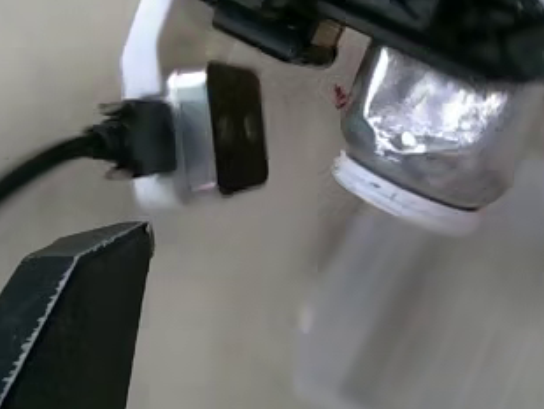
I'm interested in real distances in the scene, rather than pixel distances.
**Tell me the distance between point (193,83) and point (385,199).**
Looks like 5.7 centimeters.

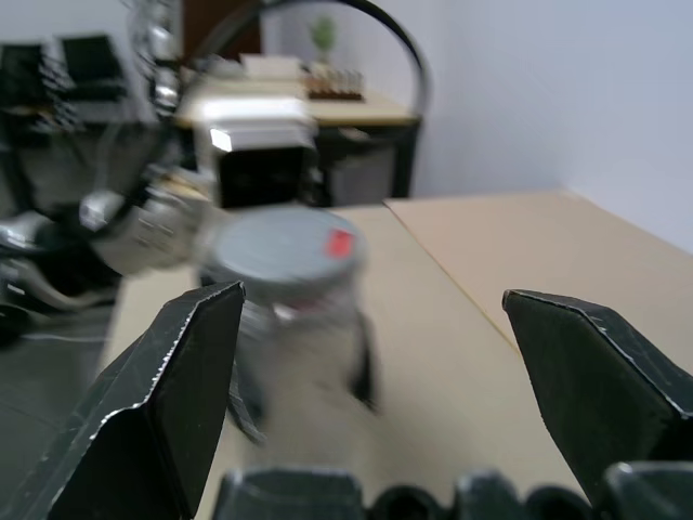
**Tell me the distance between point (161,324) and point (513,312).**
Looks like 7.5 centimeters.

